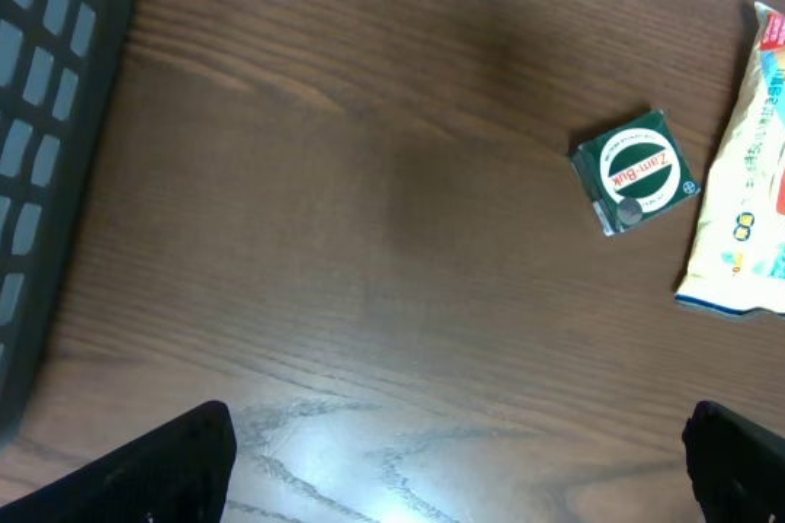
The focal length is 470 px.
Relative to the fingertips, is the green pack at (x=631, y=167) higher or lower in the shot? higher
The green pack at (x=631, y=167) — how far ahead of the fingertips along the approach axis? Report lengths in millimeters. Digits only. 230
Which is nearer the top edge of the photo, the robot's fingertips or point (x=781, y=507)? the robot's fingertips
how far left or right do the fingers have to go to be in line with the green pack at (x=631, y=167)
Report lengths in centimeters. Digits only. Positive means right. 11.4
